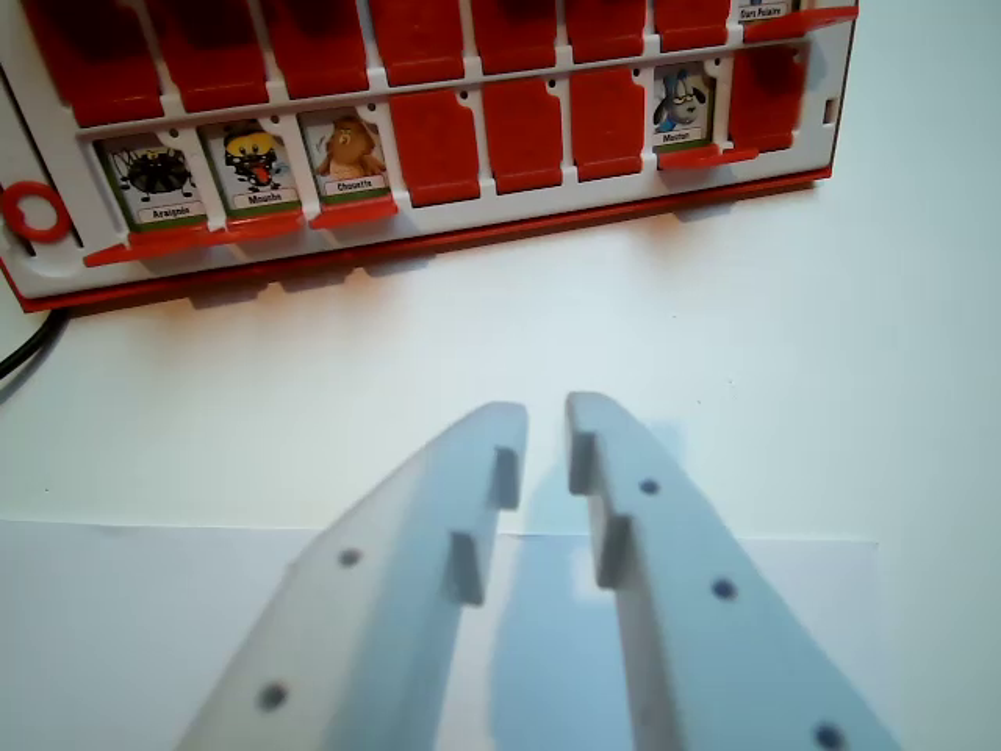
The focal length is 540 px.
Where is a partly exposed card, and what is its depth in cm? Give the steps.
Location: (341, 141)
Edge pixels: (312, 162), (380, 145)
Size in pixels = sqrt((380 - 312)^2 + (162 - 145)^2) = 70 px
Physical size ≈ 2.4 cm
Depth = focal length * physical size / size in pixels = 540 * 2.4 / 70 = 18.5 cm
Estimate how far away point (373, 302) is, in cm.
20.7
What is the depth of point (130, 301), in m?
0.20
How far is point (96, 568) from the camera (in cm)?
17.4
